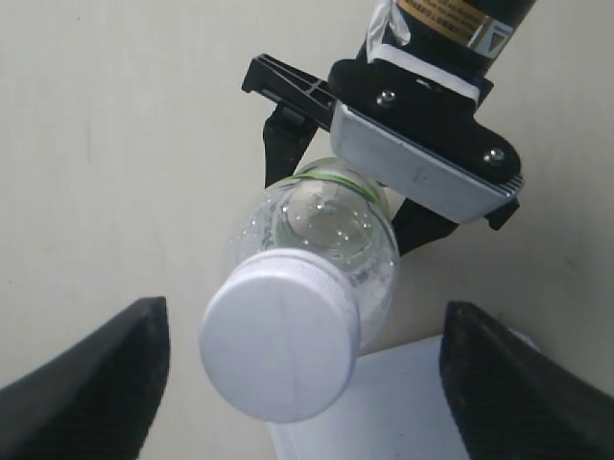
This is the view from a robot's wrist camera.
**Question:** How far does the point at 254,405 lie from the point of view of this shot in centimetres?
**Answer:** Around 12.4 centimeters.

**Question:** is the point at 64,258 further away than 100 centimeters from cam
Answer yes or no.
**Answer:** no

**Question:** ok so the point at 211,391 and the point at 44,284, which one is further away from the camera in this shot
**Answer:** The point at 44,284, it's more distant.

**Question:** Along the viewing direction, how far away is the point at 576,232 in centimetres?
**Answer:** About 30.2 centimeters from the camera.

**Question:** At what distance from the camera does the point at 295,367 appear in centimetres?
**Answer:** Roughly 12.0 centimeters from the viewpoint.

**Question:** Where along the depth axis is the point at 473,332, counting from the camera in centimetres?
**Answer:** Roughly 10.0 centimeters from the viewpoint.

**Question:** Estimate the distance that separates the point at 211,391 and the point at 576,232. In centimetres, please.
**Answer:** They're about 28.9 centimeters apart.

